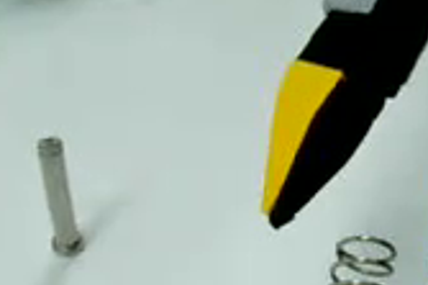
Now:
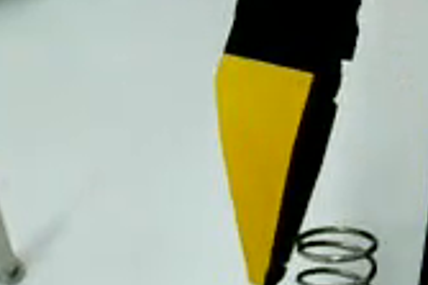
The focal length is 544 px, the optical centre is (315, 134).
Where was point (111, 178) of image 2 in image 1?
[170, 165]
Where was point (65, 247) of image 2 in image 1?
[124, 226]
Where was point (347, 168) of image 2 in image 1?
[395, 170]
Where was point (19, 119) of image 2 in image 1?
[79, 105]
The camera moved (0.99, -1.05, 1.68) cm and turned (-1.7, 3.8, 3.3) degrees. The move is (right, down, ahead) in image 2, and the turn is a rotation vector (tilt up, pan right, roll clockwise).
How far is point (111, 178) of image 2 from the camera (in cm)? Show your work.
Match in image 1: (170, 165)
Lens distortion: too large to triangulate
Estimated depth ≈ 29.5 cm
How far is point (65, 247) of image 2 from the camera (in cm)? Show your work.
Match in image 1: (124, 226)
Lens distortion: too large to triangulate
Estimated depth ≈ 24.5 cm
